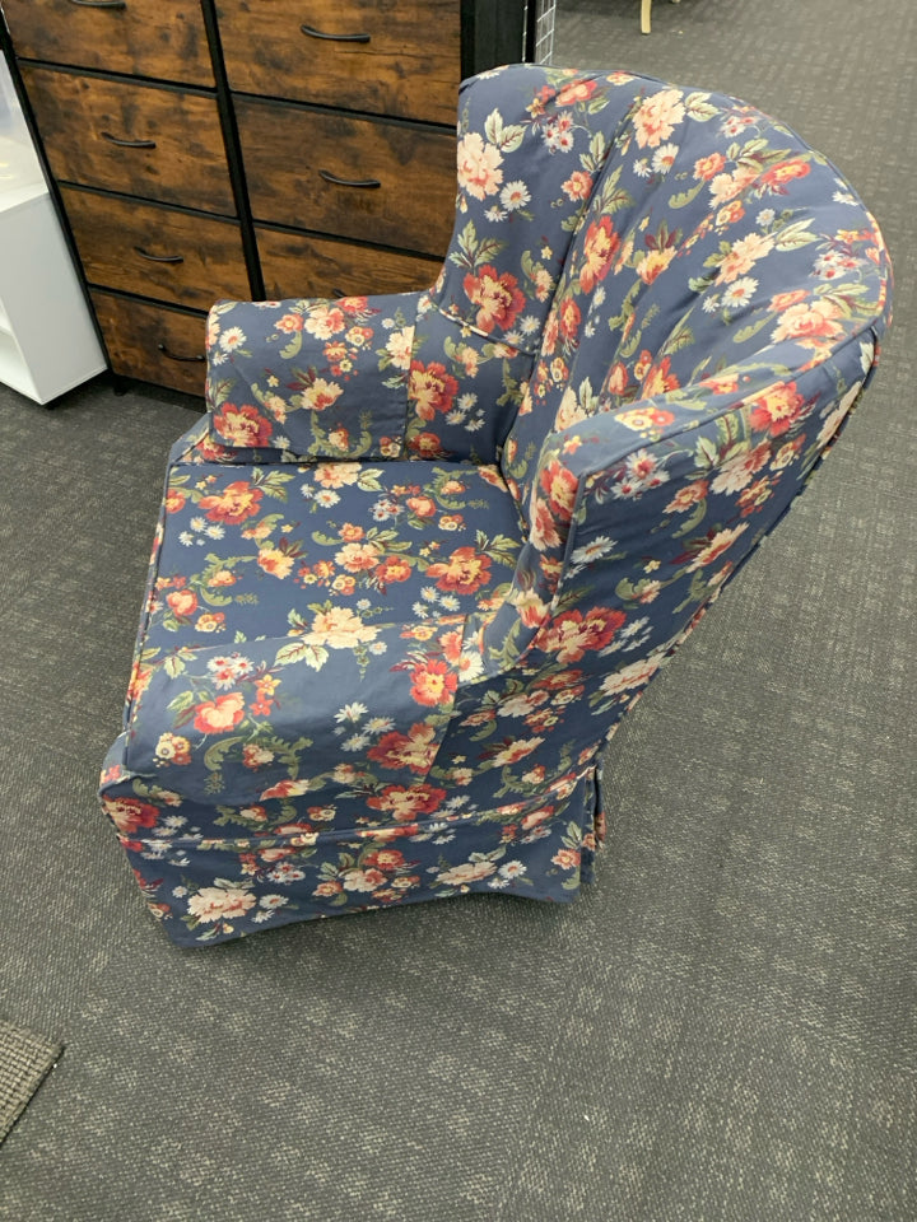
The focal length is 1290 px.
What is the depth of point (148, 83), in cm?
206.9
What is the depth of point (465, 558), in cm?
170.4
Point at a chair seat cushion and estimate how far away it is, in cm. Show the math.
Location: (325, 549)
Endpoints: (157, 569), (518, 523)
Size in pixels = √((518 - 157)² + (569 - 523)²) = 364 px
Physical size ≈ 48.3 cm
Distance = focal length × physical size / size in pixels = 1290 × 48.3 / 364 = 171.2 cm
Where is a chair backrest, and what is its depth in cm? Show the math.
Location: (664, 337)
Endpoints: (643, 653), (674, 88)
Size in pixels = √((674 - 643)² + (653 - 88)²) = 566 px
Physical size ≈ 59.1 cm
Distance = focal length × physical size / size in pixels = 1290 × 59.1 / 566 = 134.7 cm
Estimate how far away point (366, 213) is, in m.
2.07
